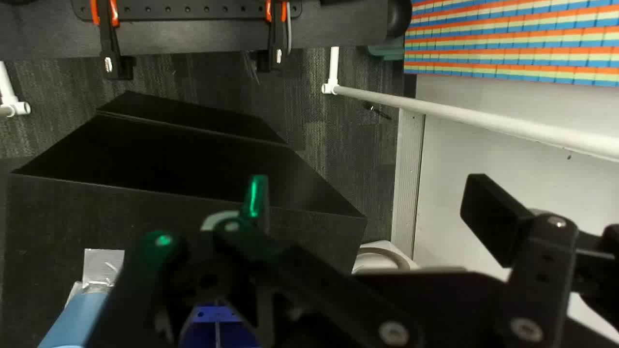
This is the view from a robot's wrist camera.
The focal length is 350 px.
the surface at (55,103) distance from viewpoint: 123.3 cm
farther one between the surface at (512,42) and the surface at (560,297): the surface at (512,42)
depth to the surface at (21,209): 44.3 cm
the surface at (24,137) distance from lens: 123.1 cm
